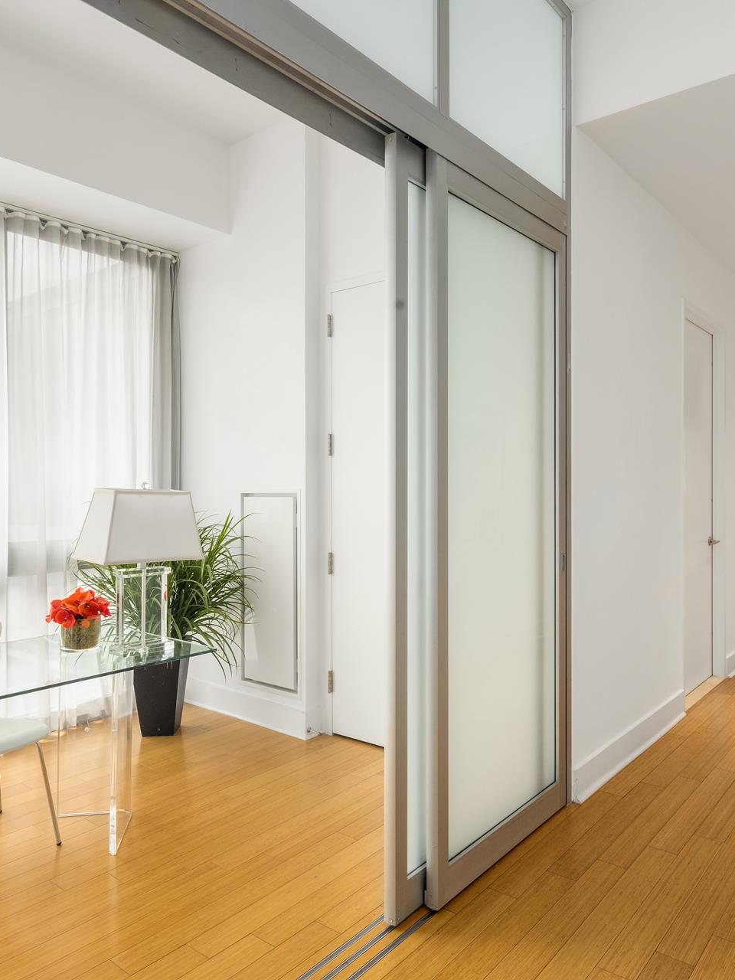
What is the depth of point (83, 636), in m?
2.748
